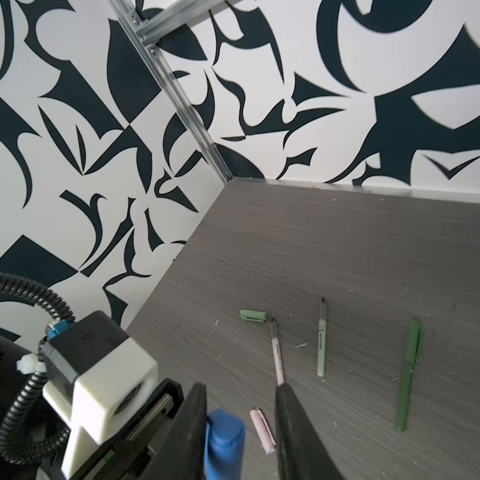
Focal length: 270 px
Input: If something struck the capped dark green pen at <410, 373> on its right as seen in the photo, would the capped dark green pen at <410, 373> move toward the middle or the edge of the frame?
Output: the middle
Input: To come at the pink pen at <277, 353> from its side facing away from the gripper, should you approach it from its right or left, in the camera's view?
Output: right
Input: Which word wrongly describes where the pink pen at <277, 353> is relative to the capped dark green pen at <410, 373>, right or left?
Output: right
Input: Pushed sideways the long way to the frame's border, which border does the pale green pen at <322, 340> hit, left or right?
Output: left
